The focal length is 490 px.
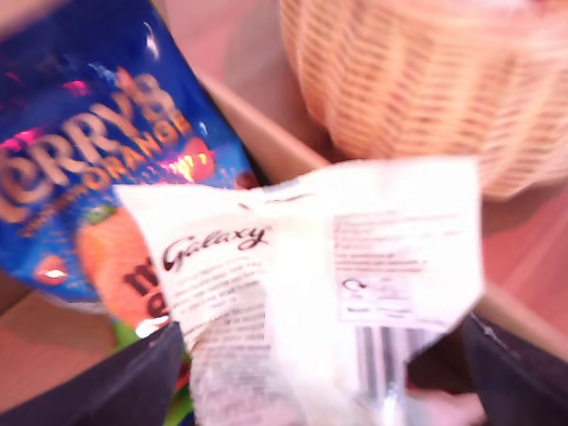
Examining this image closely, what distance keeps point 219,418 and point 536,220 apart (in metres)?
0.179

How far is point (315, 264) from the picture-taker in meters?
0.149

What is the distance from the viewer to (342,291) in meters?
0.143

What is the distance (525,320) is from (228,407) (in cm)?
9.2

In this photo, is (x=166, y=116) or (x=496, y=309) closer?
(x=496, y=309)

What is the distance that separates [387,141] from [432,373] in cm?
9.9

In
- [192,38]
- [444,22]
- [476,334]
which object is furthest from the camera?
[192,38]

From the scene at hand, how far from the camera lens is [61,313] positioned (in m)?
0.213

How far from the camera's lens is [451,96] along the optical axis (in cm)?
17.8

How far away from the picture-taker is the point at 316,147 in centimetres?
26.2

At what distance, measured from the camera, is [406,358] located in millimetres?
134

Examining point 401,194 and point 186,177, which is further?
point 186,177

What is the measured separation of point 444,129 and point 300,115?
0.103 meters

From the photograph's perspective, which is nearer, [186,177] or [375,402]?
[375,402]

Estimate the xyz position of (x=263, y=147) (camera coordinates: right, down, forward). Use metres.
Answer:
(-0.008, -0.027, 0.203)

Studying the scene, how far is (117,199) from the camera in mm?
184

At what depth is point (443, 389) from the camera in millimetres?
193

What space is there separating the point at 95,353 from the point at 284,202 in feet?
0.354

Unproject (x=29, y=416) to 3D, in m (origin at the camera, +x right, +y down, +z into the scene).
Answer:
(-0.044, 0.035, 0.085)

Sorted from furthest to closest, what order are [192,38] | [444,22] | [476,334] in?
[192,38], [444,22], [476,334]

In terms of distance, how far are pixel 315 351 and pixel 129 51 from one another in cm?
12.8

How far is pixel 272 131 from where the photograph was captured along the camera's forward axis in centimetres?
19.0

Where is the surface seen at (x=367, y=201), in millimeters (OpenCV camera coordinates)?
(27, -4, 155)
